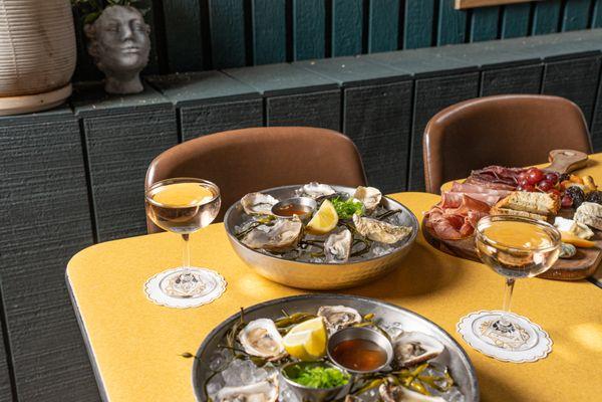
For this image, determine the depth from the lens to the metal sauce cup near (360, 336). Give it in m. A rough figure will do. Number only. 1.0
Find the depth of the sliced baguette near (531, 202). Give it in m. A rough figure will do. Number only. 1.3
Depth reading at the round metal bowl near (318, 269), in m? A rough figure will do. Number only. 1.1
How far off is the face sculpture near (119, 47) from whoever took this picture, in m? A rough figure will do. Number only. 1.9
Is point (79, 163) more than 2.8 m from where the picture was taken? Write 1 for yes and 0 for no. 0
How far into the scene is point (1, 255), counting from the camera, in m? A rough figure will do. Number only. 1.8
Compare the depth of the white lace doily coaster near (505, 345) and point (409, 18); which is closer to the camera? white lace doily coaster near (505, 345)
